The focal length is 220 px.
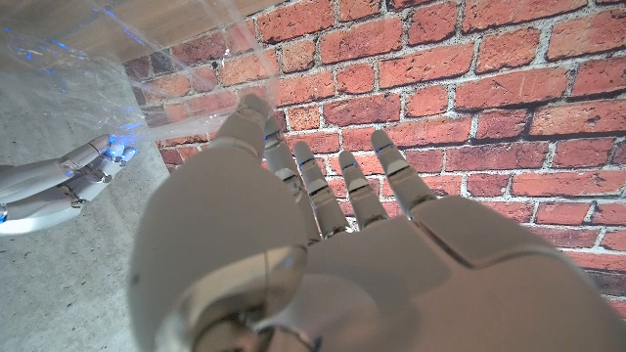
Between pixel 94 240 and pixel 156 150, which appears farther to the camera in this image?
pixel 156 150

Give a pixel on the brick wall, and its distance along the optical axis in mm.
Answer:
(469, 88), 455 mm

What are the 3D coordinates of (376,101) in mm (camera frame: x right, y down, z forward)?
(162, -175, 518)

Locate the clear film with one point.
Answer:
(116, 67)

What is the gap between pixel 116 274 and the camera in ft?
2.522

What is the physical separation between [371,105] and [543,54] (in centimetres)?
31.4

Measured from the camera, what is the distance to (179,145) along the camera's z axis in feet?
2.500

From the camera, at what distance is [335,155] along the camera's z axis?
0.607m

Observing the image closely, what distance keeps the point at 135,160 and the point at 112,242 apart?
278mm

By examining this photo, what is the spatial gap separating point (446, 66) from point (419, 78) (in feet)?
0.171

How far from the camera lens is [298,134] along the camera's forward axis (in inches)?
24.12

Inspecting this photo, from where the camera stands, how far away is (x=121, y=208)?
0.784 metres

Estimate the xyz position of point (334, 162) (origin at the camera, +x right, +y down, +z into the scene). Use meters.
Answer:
(0.074, -0.048, 0.618)

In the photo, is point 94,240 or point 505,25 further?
point 94,240

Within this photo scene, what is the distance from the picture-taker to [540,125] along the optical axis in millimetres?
447

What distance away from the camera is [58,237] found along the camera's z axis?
2.077 ft

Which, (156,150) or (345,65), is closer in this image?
(345,65)

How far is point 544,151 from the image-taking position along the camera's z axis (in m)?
0.465

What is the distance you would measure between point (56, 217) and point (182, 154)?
535 mm
